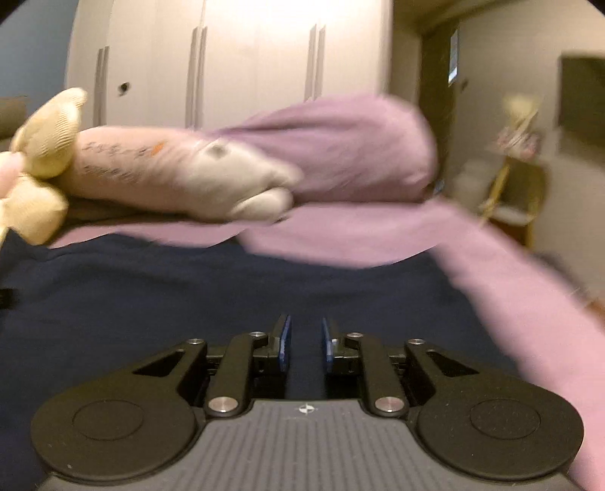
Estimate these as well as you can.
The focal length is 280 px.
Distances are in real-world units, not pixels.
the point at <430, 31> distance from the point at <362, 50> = 2.2 m
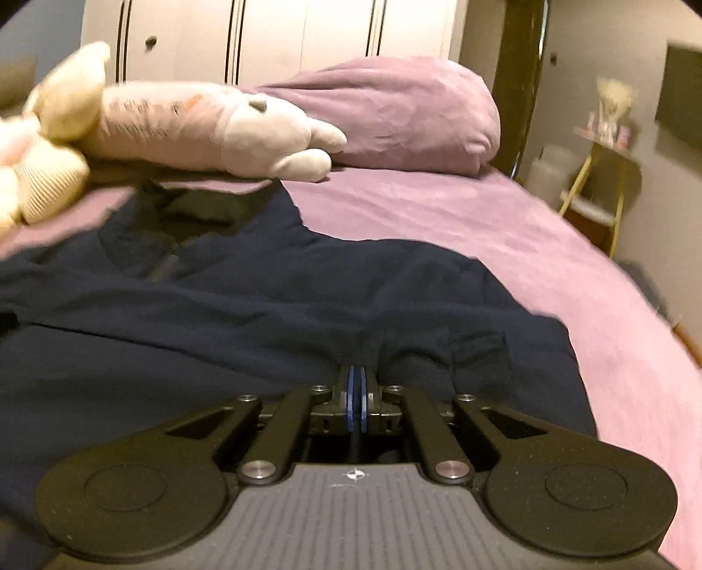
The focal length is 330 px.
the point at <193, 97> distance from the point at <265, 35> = 1.6 m
